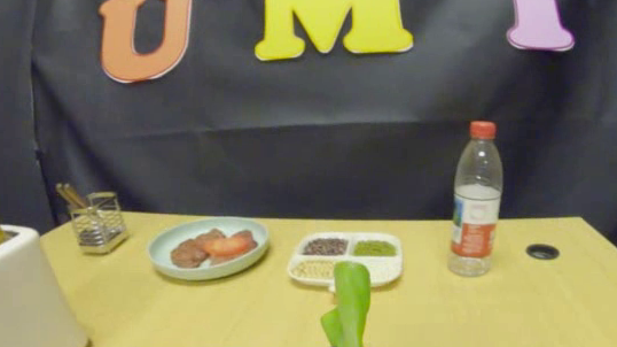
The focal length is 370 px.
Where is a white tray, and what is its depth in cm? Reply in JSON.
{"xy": [384, 267], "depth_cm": 51.7}
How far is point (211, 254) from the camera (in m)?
0.57
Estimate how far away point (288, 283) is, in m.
0.50
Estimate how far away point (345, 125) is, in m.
0.80
